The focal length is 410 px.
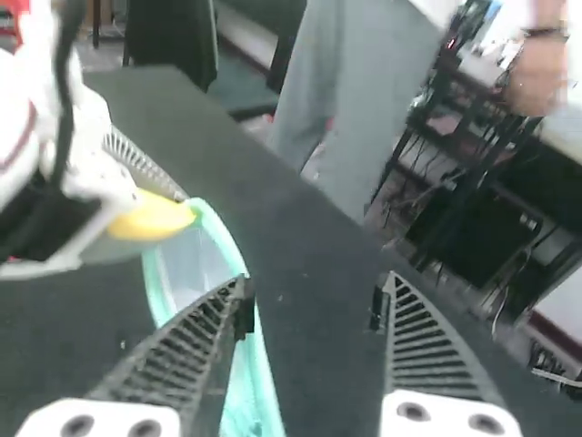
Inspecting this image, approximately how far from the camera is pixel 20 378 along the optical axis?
0.998 feet

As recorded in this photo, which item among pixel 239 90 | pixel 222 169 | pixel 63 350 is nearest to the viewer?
pixel 63 350

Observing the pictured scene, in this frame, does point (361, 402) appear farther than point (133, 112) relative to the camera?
No

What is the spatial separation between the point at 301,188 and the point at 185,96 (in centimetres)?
26.1

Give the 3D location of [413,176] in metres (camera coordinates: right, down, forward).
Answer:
(0.615, -0.175, 1.991)

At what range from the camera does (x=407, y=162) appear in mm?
1984

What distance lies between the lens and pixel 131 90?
0.644 meters

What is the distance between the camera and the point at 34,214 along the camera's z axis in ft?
0.455

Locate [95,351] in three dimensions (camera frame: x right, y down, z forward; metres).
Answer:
(-0.154, 0.112, 0.334)

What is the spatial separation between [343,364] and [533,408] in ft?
0.706

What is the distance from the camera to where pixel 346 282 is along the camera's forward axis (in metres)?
0.483

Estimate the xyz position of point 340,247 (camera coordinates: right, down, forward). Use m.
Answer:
(0.070, 0.044, 0.527)

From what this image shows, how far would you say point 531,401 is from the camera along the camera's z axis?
1.445 ft

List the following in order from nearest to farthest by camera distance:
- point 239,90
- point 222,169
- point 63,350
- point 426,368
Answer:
1. point 426,368
2. point 63,350
3. point 222,169
4. point 239,90

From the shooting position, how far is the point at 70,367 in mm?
321

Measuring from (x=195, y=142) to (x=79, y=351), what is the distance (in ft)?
1.120

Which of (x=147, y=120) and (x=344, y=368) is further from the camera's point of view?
(x=147, y=120)

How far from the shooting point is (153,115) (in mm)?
611

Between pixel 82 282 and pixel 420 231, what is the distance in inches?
58.98

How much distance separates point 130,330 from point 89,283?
61 millimetres

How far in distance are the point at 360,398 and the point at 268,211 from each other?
246 millimetres

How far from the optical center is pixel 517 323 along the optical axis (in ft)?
5.356

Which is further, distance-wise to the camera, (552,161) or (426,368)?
(552,161)
